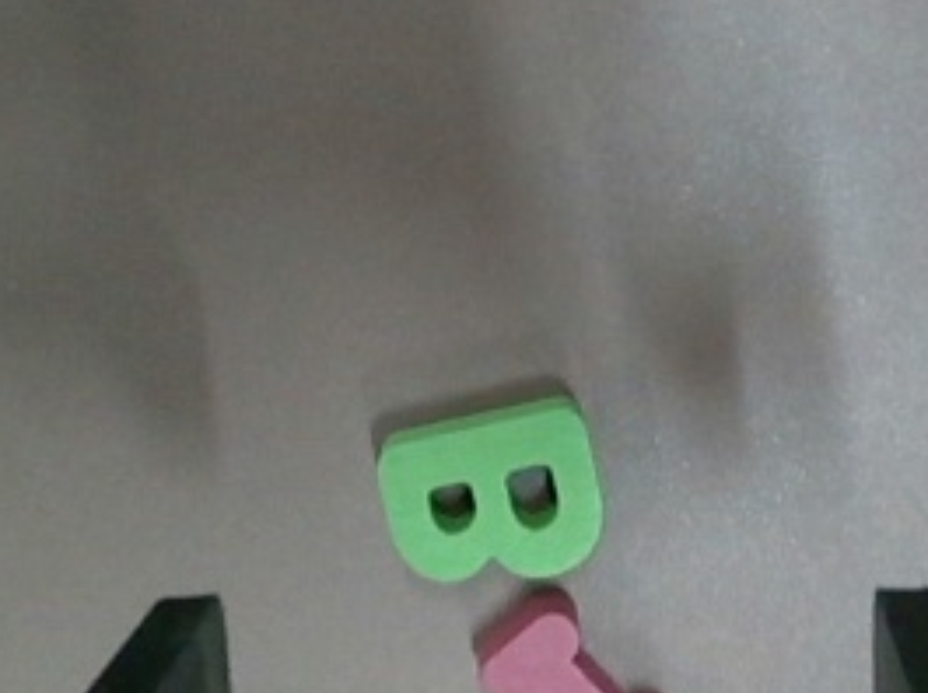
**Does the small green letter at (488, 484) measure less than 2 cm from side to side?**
no

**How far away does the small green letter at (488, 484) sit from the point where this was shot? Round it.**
20 cm

